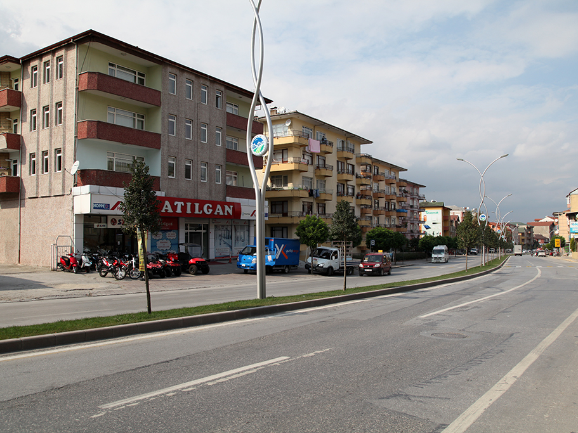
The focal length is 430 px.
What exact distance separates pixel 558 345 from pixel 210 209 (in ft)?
88.7

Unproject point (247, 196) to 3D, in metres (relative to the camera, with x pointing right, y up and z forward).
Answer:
(-3.53, 1.69, 37.05)

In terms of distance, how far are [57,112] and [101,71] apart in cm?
385

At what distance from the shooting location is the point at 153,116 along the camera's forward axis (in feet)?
101

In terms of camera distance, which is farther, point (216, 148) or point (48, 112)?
point (216, 148)

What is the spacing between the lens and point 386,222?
75.3m

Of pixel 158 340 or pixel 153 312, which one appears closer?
pixel 158 340

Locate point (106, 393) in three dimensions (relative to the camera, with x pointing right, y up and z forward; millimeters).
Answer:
(-2138, -2073, 5087)

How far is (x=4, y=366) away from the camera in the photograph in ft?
20.3

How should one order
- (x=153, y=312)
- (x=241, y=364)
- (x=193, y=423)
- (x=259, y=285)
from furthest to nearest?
(x=259, y=285) > (x=153, y=312) > (x=241, y=364) > (x=193, y=423)

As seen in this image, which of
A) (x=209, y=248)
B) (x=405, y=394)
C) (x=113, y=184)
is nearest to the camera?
(x=405, y=394)

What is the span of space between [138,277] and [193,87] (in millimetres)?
16711

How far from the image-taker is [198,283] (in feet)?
73.8

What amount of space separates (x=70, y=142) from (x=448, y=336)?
25.6m

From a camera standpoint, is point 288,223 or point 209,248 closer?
point 209,248

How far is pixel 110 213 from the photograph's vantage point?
26.5m

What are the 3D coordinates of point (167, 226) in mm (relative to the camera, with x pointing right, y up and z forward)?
(-8491, -712, 30379)

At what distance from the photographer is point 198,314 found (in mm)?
9946

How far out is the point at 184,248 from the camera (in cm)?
3053

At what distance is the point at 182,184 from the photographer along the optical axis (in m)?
31.6

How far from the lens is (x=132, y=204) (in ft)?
33.9

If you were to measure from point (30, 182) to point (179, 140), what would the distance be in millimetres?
10083

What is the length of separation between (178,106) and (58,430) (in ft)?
98.3
